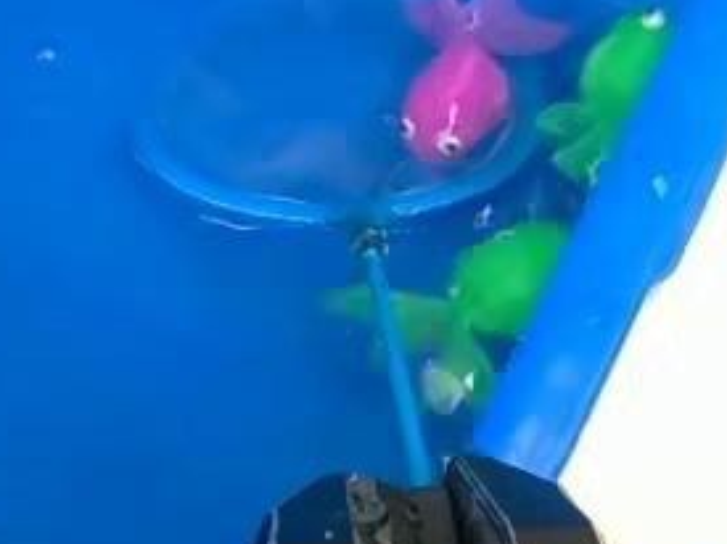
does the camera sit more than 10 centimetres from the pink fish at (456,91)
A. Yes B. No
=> A
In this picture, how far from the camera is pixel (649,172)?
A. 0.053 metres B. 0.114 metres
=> B
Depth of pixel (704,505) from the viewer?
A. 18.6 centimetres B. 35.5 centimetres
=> A
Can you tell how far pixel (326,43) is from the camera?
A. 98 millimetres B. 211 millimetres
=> B
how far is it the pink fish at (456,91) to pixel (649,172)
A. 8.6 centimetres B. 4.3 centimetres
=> A
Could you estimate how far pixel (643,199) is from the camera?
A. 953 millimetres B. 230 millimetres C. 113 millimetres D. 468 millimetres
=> C
